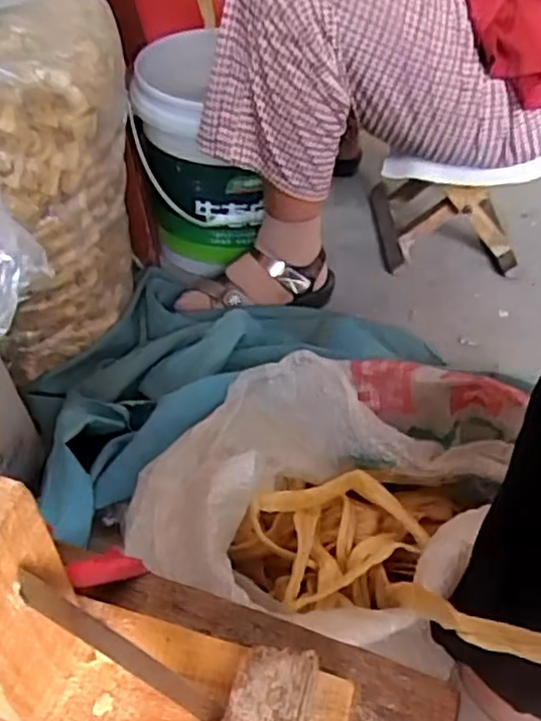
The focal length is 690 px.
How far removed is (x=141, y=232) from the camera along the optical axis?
1.02m

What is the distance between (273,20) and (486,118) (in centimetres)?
27.9

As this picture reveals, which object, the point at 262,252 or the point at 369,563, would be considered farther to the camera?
the point at 262,252

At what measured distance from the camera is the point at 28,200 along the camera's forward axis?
0.69 m

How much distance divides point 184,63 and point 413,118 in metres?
0.36

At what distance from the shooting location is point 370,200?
127.1 cm

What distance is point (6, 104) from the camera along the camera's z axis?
0.65 meters

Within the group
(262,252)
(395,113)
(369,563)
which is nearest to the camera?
(369,563)

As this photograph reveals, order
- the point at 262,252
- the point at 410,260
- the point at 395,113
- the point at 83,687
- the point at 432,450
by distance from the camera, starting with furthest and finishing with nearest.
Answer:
1. the point at 410,260
2. the point at 262,252
3. the point at 395,113
4. the point at 432,450
5. the point at 83,687

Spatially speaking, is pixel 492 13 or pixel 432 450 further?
pixel 492 13

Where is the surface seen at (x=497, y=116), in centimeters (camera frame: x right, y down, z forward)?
(25.6, -27.2, 85.2)

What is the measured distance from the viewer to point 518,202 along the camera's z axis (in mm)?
1227

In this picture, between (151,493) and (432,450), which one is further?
(432,450)

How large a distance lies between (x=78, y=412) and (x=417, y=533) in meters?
0.34

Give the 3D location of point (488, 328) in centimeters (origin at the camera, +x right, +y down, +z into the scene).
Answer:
(30.8, -3.9, 101.9)

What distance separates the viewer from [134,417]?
2.375 ft

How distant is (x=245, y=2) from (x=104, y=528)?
53.5cm

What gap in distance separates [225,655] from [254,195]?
0.80m

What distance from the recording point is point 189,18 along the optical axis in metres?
1.07

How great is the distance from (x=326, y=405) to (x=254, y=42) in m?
0.38

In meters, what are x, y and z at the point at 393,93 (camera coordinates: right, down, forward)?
(0.134, -0.291, 0.825)

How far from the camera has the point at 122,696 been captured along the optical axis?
241 millimetres

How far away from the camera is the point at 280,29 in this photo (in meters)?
0.73
